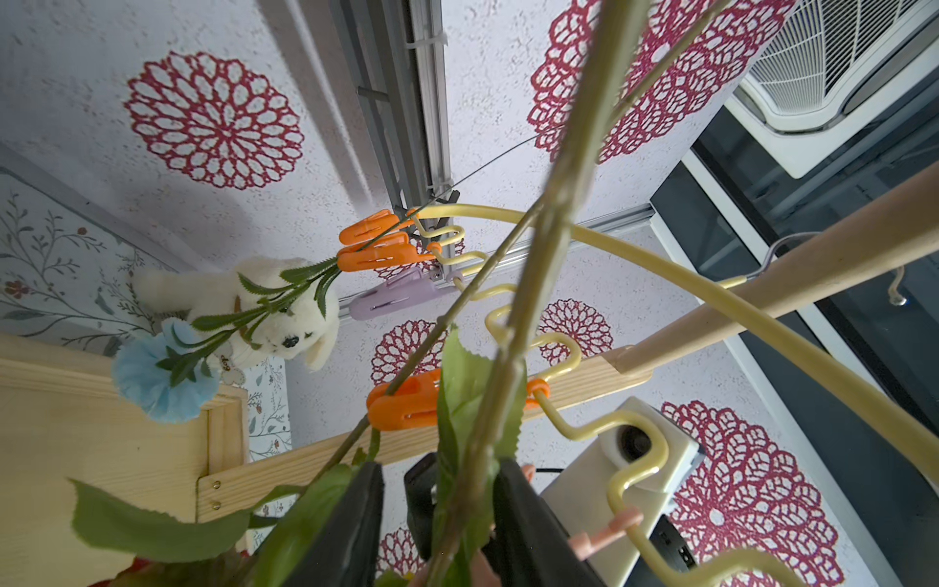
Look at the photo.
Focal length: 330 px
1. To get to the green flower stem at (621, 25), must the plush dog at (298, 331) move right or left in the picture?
Right.
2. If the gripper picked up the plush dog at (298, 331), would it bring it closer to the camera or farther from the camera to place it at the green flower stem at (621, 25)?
Closer.
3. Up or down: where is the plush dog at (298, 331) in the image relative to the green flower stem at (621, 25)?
Down.
